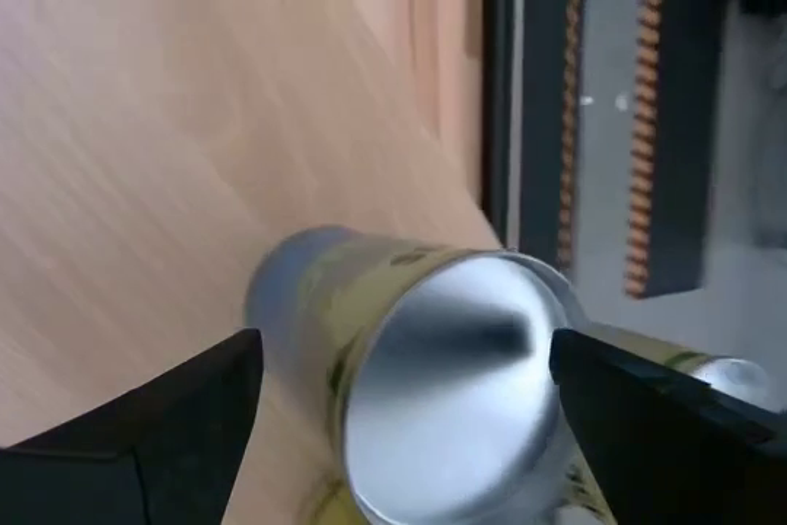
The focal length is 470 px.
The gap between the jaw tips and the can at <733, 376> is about 4 in.
